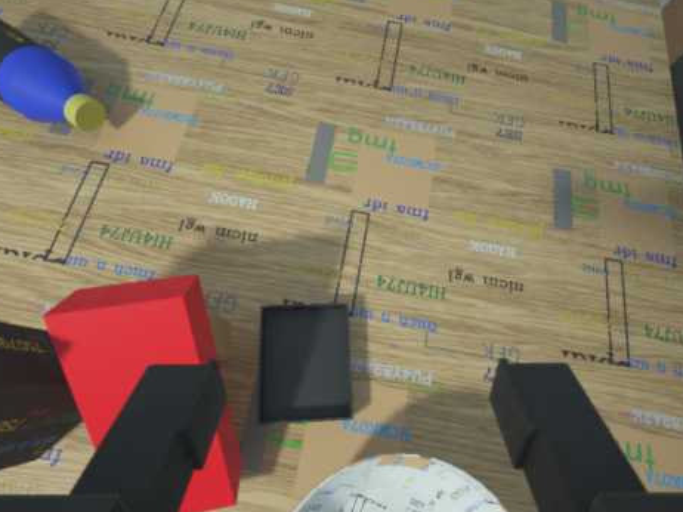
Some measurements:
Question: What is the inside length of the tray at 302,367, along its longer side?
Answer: 3.5 inches

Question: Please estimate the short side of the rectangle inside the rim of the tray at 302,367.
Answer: 2.8 inches

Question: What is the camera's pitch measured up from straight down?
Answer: 19°

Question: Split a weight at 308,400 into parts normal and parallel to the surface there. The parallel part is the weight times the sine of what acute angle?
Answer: 0°

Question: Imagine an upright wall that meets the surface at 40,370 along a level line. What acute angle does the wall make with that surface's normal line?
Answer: 90°

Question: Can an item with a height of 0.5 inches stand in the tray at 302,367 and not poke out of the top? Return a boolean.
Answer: true

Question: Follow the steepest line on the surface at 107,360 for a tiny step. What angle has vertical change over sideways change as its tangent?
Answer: 37°

